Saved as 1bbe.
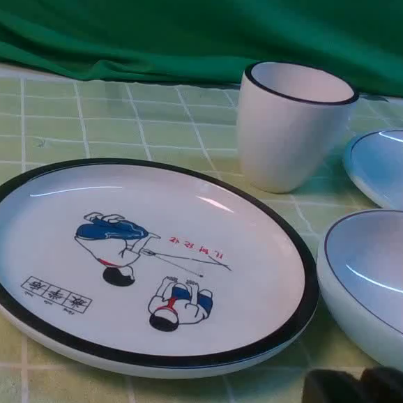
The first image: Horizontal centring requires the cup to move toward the left.
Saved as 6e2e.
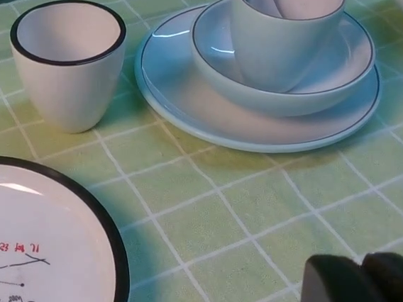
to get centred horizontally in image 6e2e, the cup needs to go right.
